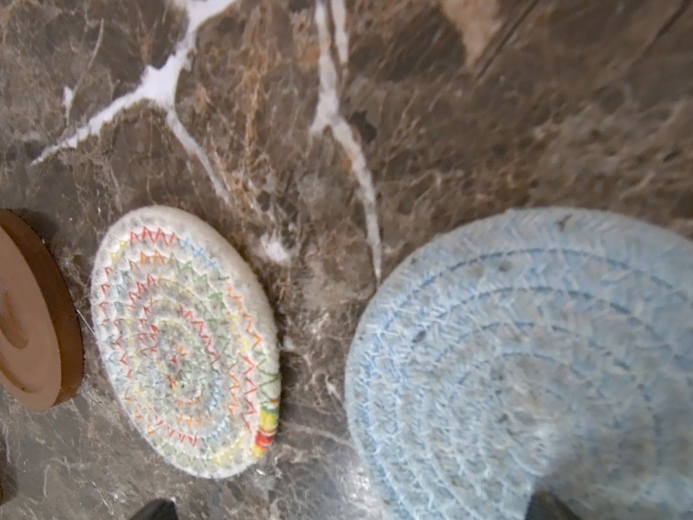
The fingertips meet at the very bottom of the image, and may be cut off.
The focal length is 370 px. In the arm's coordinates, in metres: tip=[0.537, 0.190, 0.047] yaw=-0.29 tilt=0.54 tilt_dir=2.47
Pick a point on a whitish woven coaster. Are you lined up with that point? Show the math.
Whitish woven coaster: pixel (180, 306)
Where the gripper would land: (385, 463)
Offset right in the image ~ -0.085 m
Offset up in the image ~ 0.037 m
Image right, in the arm's axes = (cos(yaw), sin(yaw)) = (cos(-0.29), sin(-0.29)) = (0.958, -0.286)
Image up, in the arm's axes = (-sin(yaw), cos(yaw)) = (0.286, 0.958)
Move = offset right * image right + offset up * image up = -0.085 * (0.958, -0.286) + 0.037 * (0.286, 0.958) = (-0.071, 0.060) m
Goal = tip + move = (0.537, 0.190) + (-0.071, 0.060) = (0.466, 0.250) m
Length of the move = sqrt((-0.071)**2 + 0.060**2) = 0.093 m
Lined up (within 0.02 m)? 0.093 >= 0.02, so no
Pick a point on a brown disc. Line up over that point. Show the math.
Brown disc: pixel (16, 300)
Where the gripper would land: (385, 463)
Offset right in the image ~ -0.220 m
Offset up in the image ~ 0.024 m
Image right, in the arm's axes = (cos(yaw), sin(yaw)) = (cos(-0.29), sin(-0.29)) = (0.958, -0.286)
Image up, in the arm's axes = (-sin(yaw), cos(yaw)) = (0.286, 0.958)
Move = offset right * image right + offset up * image up = -0.220 * (0.958, -0.286) + 0.024 * (0.286, 0.958) = (-0.204, 0.086) m
Goal = tip + move = (0.537, 0.190) + (-0.204, 0.086) = (0.333, 0.276) m
Length of the move = sqrt((-0.204)**2 + 0.086**2) = 0.221 m
Already lined up (within 0.02 m)? 0.221 >= 0.02, so no
